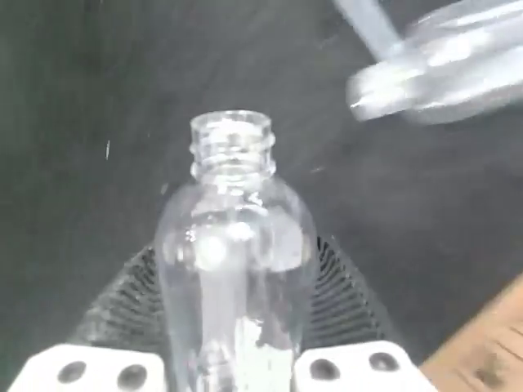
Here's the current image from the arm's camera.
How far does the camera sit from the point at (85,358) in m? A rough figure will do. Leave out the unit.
0.08

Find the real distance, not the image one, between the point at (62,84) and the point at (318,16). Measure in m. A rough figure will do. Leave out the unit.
0.11

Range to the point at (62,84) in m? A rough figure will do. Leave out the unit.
0.15

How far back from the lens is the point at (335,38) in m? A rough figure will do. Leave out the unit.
0.16

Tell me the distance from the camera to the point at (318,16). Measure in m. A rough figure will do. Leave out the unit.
0.16

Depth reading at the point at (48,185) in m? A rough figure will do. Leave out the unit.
0.16

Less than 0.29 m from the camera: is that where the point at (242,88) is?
Yes

